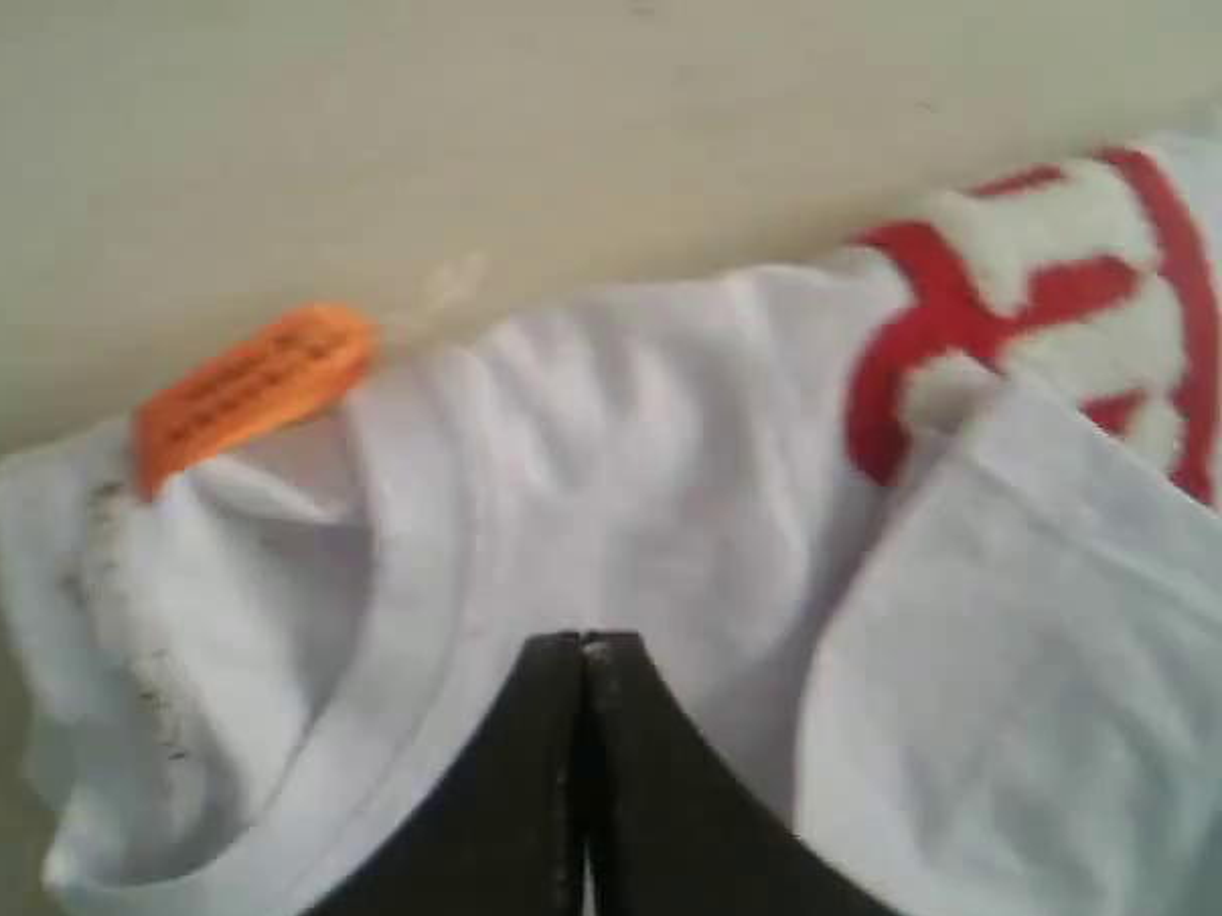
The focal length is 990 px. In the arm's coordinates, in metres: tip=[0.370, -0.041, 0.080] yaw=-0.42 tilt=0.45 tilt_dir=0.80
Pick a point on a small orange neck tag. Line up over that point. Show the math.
Small orange neck tag: pixel (252, 388)
Going straight down, the gripper lands at: (511, 627)
Error right in the image ≈ -0.049 m
Error up in the image ≈ 0.045 m
Image right, in the arm's axes = (cos(yaw), sin(yaw)) = (cos(-0.42), sin(-0.42)) = (0.913, -0.408)
Image up, in the arm's axes = (-sin(yaw), cos(yaw)) = (0.408, 0.913)
Move = error right * image right + error up * image up = -0.049 * (0.913, -0.408) + 0.045 * (0.408, 0.913) = (-0.026, 0.061) m
Target = tip + move = (0.370, -0.041) + (-0.026, 0.061) = (0.344, 0.020) m
Distance to move = sqrt((-0.026)^2 + 0.061^2) = 0.066 m
Lined up to begin with (within 0.02 m)? 0.066 >= 0.02, so no
